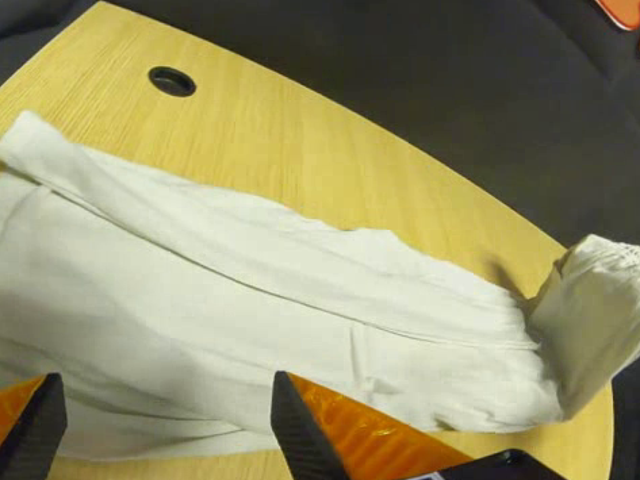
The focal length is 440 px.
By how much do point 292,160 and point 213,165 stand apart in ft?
0.353

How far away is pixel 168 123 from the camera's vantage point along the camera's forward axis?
0.369m

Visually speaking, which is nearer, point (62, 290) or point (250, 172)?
point (62, 290)

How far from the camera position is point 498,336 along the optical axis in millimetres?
470

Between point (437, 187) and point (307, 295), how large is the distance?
0.388 meters

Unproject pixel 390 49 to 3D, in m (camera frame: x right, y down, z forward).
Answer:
(0.108, -0.268, 0.508)

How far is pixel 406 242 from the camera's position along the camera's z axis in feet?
1.581

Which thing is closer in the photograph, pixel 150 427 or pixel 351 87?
pixel 150 427

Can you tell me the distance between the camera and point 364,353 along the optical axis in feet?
1.073

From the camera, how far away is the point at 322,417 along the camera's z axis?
4.75 inches

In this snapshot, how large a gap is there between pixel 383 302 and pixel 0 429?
32.4 centimetres

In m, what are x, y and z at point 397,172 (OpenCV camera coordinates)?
(0.109, -0.101, 0.584)

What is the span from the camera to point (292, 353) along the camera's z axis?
0.938 ft

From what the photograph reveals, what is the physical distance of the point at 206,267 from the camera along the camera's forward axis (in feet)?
0.924

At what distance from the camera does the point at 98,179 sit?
24.6cm

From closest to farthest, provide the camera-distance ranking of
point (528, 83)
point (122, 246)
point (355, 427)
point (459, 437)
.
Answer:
point (355, 427) → point (122, 246) → point (459, 437) → point (528, 83)

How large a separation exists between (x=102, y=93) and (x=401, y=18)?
368mm

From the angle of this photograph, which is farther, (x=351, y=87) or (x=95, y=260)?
(x=351, y=87)

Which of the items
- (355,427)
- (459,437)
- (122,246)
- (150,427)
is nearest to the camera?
(355,427)

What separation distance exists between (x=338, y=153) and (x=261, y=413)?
1.202 feet

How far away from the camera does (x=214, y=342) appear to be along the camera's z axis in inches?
9.95

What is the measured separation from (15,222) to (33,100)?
0.524ft

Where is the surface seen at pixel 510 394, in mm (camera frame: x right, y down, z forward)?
(225, 188, 421)
